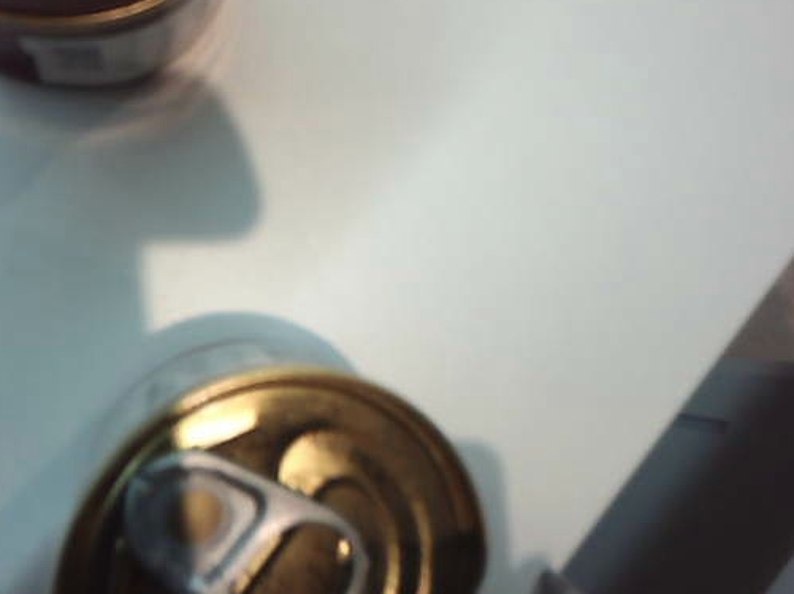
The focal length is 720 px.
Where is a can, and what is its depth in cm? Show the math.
Location: (278, 529)
Edge pixels: (78, 511), (479, 511)
Size in pixels = 479 − 78 = 401 px
True size ≈ 4.8 cm
Depth = focal length × true size / size in pixels = 720 × 4.8 / 401 = 8.6 cm
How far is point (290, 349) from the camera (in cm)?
12.2
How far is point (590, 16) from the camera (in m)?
0.132
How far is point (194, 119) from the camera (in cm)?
11.6
